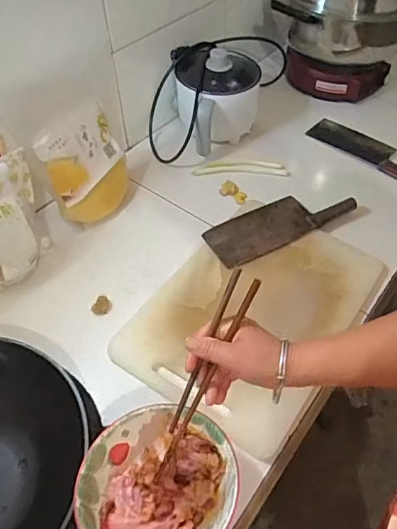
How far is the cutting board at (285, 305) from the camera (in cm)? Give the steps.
Edges: (366, 254), (238, 449)
Real span ≈ 36.4 cm
Span in pixels = √((366 - 238)² + (449 - 254)²) = 233 px
Focal length ≈ 470 px
Depth = focal length · real span / span in pixels = 470 · 36.4 / 233 = 73.4 cm
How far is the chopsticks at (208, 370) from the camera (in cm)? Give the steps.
Edges: (239, 269), (156, 483)
Real span ≈ 24.0 cm
Span in pixels = √((239 - 156)² + (483 - 269)²) = 230 px
Depth = focal length · real span / span in pixels = 470 · 24.0 / 230 = 49.0 cm
